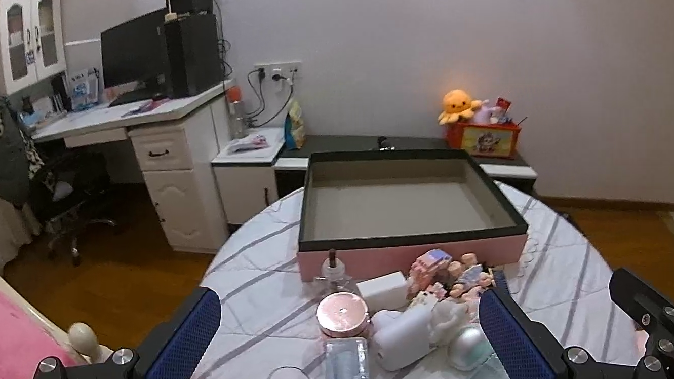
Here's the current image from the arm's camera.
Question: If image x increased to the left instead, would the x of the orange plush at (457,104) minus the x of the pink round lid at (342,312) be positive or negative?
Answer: negative

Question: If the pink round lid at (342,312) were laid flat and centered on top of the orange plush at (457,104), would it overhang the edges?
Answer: no

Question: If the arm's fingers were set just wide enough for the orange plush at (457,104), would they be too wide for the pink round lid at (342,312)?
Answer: yes

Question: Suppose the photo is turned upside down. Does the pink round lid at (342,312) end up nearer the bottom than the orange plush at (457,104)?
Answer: no

